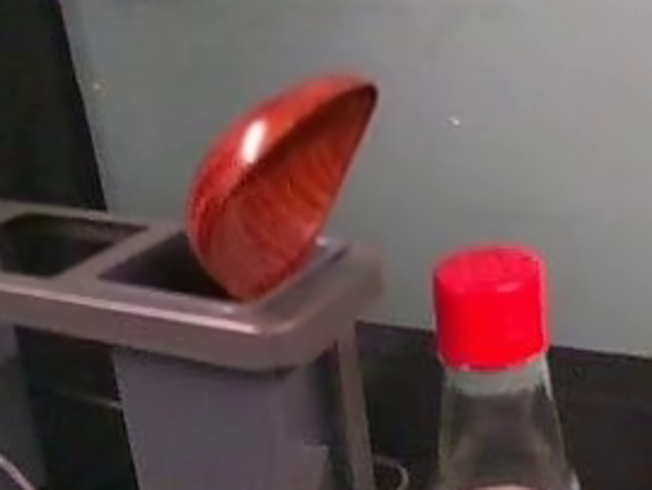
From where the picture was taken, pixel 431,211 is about 95.2 cm away.
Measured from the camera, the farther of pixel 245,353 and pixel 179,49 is pixel 179,49.
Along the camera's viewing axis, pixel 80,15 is 106.2 cm out.
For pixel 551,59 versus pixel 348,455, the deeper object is pixel 551,59.
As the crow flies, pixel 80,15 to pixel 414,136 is 40.7 cm.
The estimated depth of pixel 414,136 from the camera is 92.2 cm.
